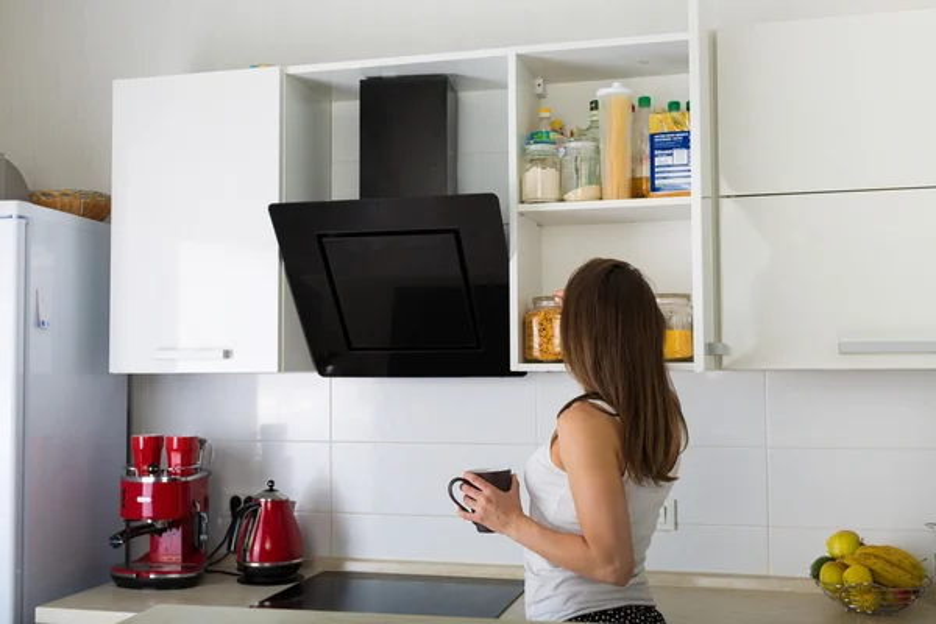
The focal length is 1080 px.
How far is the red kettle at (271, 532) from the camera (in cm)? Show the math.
Edge pixels: (269, 479), (269, 584)
Physical size ≈ 25.6 cm
Size in the image = 584 − 479 = 105 px
Distance = focal length × physical size ÷ size in the image = 1080 × 25.6 ÷ 105 = 263.3 cm
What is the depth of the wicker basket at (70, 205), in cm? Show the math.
Edge pixels: (30, 192), (110, 212)
Physical size ≈ 21.5 cm
Size in the image = √((110 − 30)² + (212 − 192)²) = 82 px
Distance = focal length × physical size ÷ size in the image = 1080 × 21.5 ÷ 82 = 283.2 cm
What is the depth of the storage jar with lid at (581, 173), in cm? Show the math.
Edge pixels: (579, 138), (581, 201)
Physical size ≈ 13.9 cm
Size in the image = √((581 − 579)² + (201 − 138)²) = 63 px
Distance = focal length × physical size ÷ size in the image = 1080 × 13.9 ÷ 63 = 238.3 cm
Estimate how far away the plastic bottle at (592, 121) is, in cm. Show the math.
Edge pixels: (592, 99), (592, 140)
Physical size ≈ 9.4 cm
Size in the image = 140 − 99 = 41 px
Distance = focal length × physical size ÷ size in the image = 1080 × 9.4 ÷ 41 = 247.6 cm
